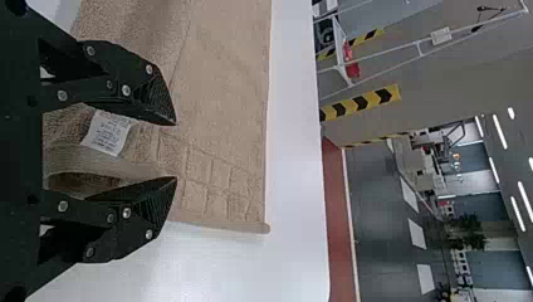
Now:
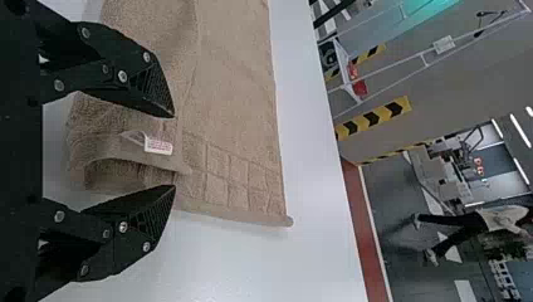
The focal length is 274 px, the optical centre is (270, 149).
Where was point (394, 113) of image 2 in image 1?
[382, 100]
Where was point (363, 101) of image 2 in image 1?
[355, 84]
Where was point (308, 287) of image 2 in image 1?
[272, 249]
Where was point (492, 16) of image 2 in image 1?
[491, 13]
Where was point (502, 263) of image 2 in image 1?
[462, 252]
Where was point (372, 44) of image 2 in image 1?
[372, 27]
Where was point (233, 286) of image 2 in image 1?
[195, 238]
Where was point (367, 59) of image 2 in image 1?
[364, 42]
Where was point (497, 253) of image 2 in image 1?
[459, 243]
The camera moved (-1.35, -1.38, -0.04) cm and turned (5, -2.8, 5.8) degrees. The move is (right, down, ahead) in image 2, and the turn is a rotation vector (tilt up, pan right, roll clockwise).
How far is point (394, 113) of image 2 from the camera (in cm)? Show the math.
In image 1: (382, 100)
Lens distortion: small
With the camera's turn undone = (382, 100) rotated by (-5, 2.8, -5.8) degrees = (392, 112)
Shift in x = 392 - 394 = -2 px, too small to triangulate
Depth ≈ 217.7 cm
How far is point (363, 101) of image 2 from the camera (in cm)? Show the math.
In image 1: (355, 84)
Lens distortion: small
With the camera's turn undone = (355, 84) rotated by (-5, 2.8, -5.8) degrees = (362, 99)
Shift in y = 99 - 101 = -2 px, too small to triangulate
Depth ≈ 224.8 cm
